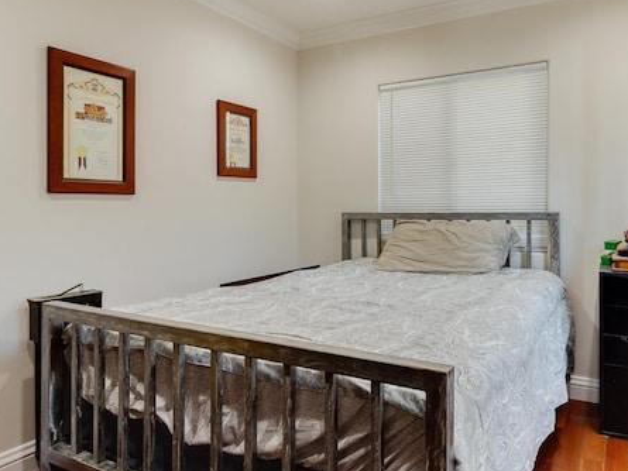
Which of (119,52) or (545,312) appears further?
(119,52)

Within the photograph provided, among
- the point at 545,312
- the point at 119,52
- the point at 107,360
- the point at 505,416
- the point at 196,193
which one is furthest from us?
the point at 196,193

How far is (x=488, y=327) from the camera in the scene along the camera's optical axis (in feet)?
5.18

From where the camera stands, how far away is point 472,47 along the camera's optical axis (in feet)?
10.1

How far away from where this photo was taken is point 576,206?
2773 mm

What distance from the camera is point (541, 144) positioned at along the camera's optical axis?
2.90 metres

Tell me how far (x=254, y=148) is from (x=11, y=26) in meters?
1.62

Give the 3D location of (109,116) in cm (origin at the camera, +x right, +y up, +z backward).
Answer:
(-104, 62, -249)

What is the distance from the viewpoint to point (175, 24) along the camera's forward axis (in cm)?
283

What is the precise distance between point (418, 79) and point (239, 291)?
6.63 feet

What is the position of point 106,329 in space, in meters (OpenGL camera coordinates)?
(-0.65, -0.29, -1.60)

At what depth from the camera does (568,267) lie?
2.83 m

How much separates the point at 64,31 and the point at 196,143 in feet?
3.06

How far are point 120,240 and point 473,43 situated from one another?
8.31 ft

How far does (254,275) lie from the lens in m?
3.51

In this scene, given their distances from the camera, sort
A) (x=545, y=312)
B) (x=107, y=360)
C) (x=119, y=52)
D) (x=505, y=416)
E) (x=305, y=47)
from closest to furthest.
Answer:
(x=505, y=416) → (x=107, y=360) → (x=545, y=312) → (x=119, y=52) → (x=305, y=47)

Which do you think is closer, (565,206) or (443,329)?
(443,329)

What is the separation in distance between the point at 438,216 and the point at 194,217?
1.63m

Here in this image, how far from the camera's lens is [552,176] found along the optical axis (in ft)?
9.34

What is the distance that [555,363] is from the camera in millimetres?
2160

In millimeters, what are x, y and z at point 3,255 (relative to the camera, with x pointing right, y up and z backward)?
(-1307, -80, -2146)

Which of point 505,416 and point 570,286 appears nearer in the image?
point 505,416

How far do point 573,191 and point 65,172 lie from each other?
9.17 feet
